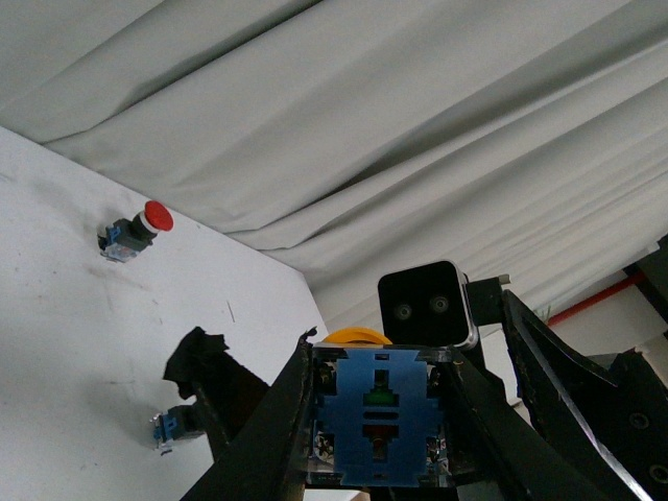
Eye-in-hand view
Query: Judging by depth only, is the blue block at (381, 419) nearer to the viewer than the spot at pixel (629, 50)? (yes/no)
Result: Yes
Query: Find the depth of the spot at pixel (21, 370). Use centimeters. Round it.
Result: Around 31 centimeters.
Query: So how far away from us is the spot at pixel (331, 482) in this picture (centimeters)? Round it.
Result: About 9 centimeters.
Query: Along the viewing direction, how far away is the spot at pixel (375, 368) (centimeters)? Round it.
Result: It's 9 centimeters away.
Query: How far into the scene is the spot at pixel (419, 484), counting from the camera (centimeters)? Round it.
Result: Roughly 9 centimeters.
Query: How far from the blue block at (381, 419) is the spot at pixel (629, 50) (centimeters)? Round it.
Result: It comes to 80 centimeters.
